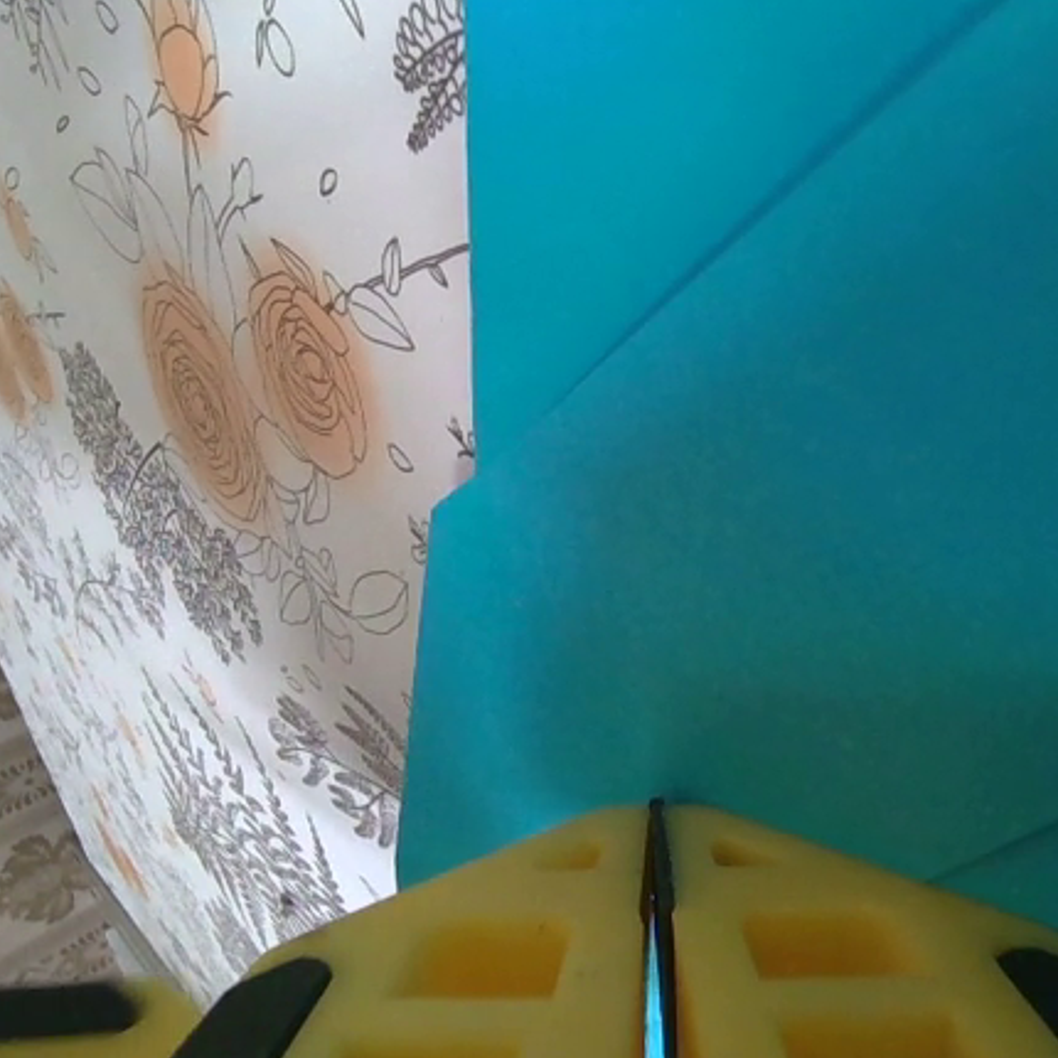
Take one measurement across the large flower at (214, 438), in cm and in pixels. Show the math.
Actual size ≈ 3.9 cm
Endpoints: (164, 280), (243, 526)
Size in the image = √((243 − 164)² + (526 − 280)²) = 258 px
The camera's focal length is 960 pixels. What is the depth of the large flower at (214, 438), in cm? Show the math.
Distance from the camera = focal length × actual size ÷ size in the image = 960 × 3.9 ÷ 258 = 14.5 cm
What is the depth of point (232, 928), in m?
0.30
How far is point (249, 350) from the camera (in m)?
0.13
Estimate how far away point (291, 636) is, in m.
0.16
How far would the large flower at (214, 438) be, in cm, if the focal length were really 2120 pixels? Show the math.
Distance from the camera = focal length × actual size ÷ size in the image = 2120 × 3.9 ÷ 258 = 32.0 cm
